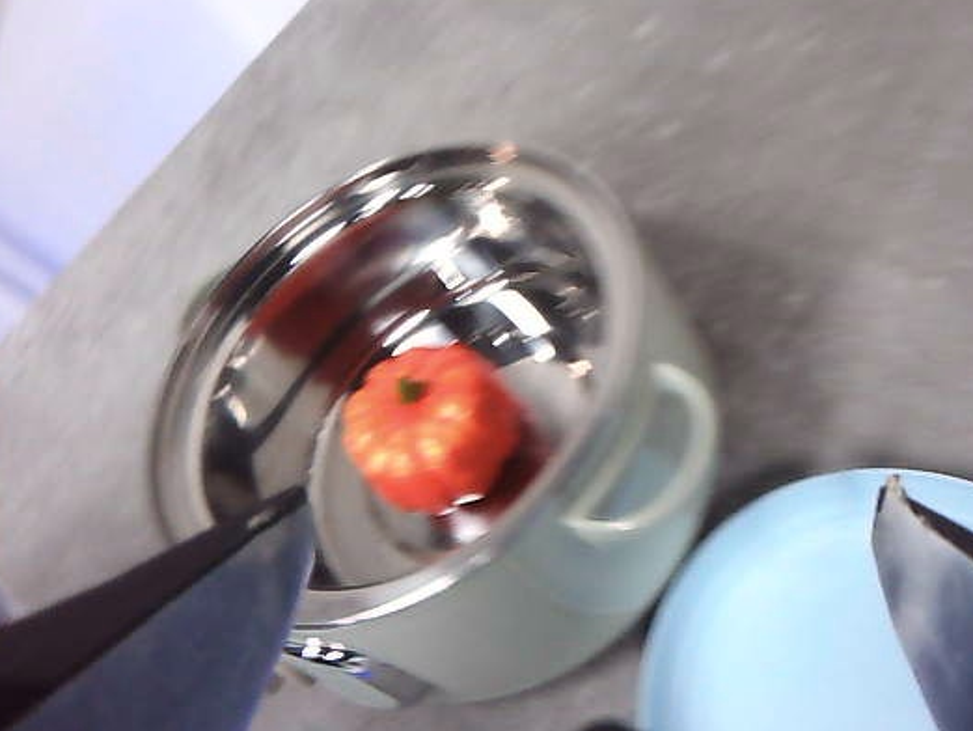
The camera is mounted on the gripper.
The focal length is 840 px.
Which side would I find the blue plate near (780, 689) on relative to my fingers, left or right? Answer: right
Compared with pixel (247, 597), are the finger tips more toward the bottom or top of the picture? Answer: top
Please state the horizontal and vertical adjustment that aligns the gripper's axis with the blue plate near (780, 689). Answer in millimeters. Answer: right by 78 mm; down by 189 mm
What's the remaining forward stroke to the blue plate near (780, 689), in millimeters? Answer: approximately 162 mm
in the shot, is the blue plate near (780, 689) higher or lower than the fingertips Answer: lower
